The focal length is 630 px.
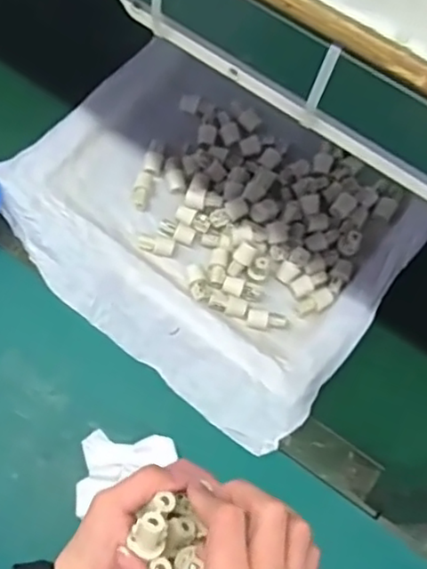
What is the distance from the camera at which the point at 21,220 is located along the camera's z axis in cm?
73.4

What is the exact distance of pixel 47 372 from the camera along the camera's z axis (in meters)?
0.70

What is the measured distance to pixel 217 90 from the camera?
84.2 cm

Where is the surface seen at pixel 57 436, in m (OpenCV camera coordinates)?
(-0.172, 0.168, 0.665)

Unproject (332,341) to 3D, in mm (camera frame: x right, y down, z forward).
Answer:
(129, 67, 733)

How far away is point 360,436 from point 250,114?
16.37 inches

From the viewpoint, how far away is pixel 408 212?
0.81 meters

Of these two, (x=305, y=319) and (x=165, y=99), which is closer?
(x=305, y=319)

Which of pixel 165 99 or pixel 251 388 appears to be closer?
pixel 251 388

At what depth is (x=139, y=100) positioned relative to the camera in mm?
825

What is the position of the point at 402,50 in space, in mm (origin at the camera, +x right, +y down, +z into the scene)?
(78, -98, 300)

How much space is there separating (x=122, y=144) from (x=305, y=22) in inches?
20.38

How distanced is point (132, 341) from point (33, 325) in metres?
0.12

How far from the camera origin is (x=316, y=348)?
728 mm

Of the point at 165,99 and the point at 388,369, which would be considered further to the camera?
the point at 165,99

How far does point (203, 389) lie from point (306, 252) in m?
0.20

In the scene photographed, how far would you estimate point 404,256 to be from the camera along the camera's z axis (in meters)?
0.77

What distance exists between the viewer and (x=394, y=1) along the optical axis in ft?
1.01

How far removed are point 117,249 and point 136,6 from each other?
1.262ft

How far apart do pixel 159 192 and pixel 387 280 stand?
28.4 cm

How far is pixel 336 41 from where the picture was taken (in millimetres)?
309
